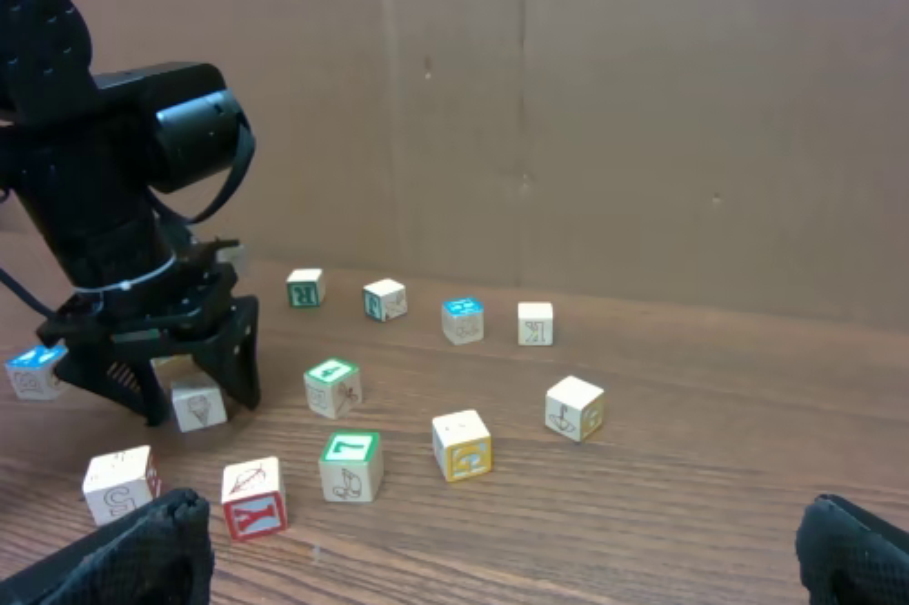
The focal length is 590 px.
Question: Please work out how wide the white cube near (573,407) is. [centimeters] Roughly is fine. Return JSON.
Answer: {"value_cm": 4}

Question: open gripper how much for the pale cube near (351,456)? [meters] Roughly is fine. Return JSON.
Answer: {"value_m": 0.04}

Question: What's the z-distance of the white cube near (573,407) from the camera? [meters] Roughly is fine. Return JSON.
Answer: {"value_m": 0.40}

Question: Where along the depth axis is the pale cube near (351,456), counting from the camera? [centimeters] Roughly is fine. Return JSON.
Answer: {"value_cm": 34}

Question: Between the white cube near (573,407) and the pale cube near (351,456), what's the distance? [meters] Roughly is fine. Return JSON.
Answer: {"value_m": 0.14}

